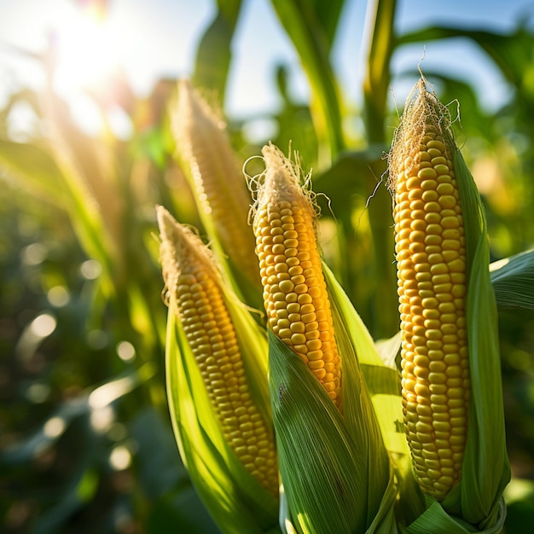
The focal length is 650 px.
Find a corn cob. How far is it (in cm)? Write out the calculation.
Position in the image: (431, 295)
Opposite edges: (420, 84), (441, 496)
Span in pixels = √((441 - 420)² + (496 - 84)²) = 413 px
True span ≈ 20.0 cm
Depth = focal length · true span / span in pixels = 650 · 20.0 / 413 = 31.5 cm
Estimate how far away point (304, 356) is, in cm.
33.9
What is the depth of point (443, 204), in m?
0.310
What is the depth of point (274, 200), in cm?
34.0
